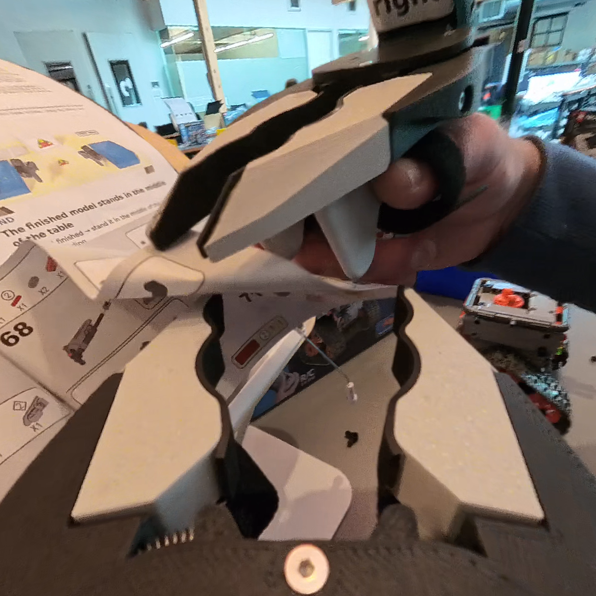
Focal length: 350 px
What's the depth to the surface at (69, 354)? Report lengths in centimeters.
~17.1 centimeters
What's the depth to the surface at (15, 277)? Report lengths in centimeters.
~18.0 centimeters
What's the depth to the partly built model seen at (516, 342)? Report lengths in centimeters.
~35.4 centimeters
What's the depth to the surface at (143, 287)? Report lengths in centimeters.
~11.1 centimeters
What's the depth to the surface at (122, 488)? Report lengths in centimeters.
~6.2 centimeters
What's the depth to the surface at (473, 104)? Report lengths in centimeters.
~12.4 centimeters
